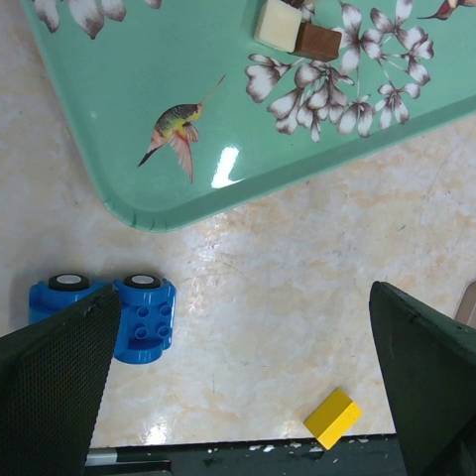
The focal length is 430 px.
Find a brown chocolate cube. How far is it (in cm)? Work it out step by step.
Pixel: (317, 40)
Edges: (314, 58), (322, 28)
Size in pixels = √((322 - 314)² + (58 - 28)²) = 31 px
True size ≈ 2.1 cm
Depth = focal length × true size / size in pixels = 430 × 2.1 / 31 = 29.1 cm
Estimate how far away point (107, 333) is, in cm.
13.4
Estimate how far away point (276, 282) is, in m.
0.365
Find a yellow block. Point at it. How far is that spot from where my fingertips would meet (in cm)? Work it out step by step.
Where the fingertips would meet: at (245, 294), depth ≈ 14.9 cm
Yellow block: at (335, 416), depth ≈ 41.3 cm
Ahead = object depth - fingertip depth = 41.3 - 14.9 = 26.4 cm
Right of the fingertips ≈ 8.8 cm
Down from the fingertips ≈ 15.3 cm
Distance = √(ahead² + right² + down²) = √(26.4² + 8.8² + 15.3²) = 31.8 cm
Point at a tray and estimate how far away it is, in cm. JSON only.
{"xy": [446, 63], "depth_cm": 37.4}
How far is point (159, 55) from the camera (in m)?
0.271
